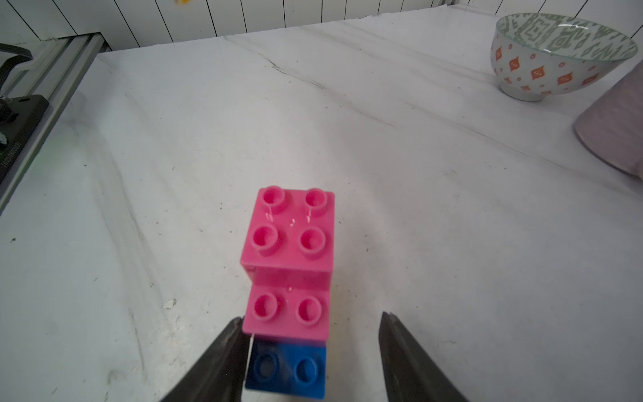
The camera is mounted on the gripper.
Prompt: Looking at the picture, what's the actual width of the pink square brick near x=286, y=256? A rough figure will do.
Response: 3 cm.

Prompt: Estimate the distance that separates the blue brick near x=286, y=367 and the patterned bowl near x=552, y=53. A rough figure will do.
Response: 32 cm.

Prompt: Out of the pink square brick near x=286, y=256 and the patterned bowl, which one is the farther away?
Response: The patterned bowl.

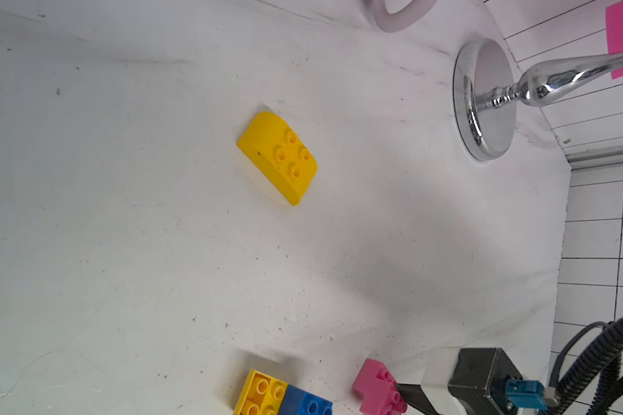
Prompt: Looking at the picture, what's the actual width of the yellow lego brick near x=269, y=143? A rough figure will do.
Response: 4 cm.

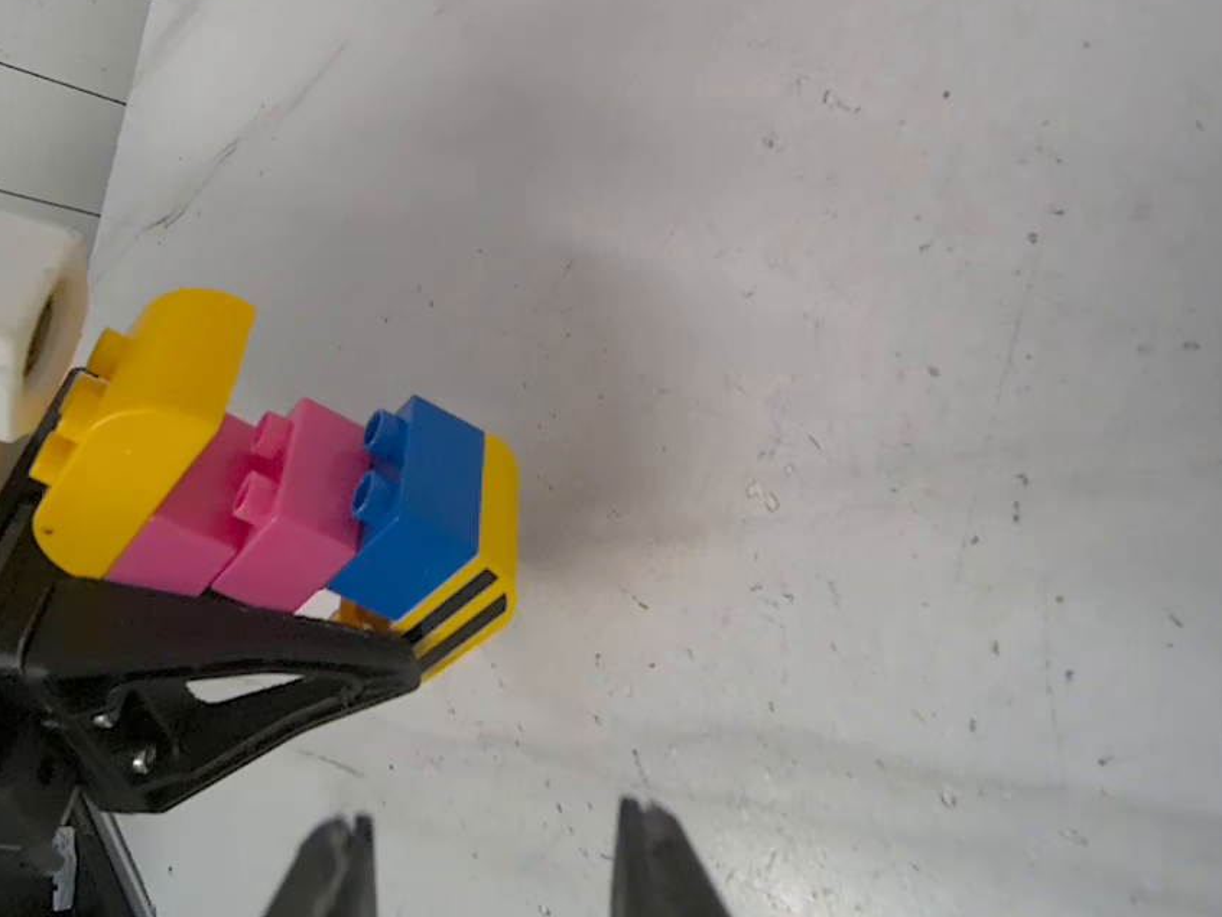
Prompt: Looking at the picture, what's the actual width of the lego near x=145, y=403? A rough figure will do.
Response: 3 cm.

